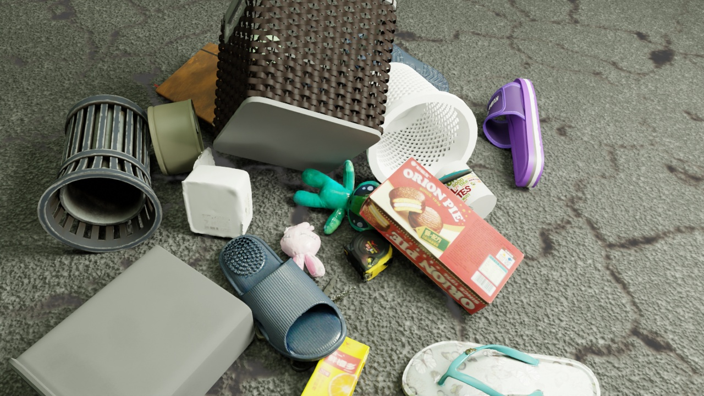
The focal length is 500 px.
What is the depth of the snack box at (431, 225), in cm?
78.1
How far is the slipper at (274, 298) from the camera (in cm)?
71.0
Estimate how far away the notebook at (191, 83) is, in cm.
103.0
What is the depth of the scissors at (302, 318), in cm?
73.4
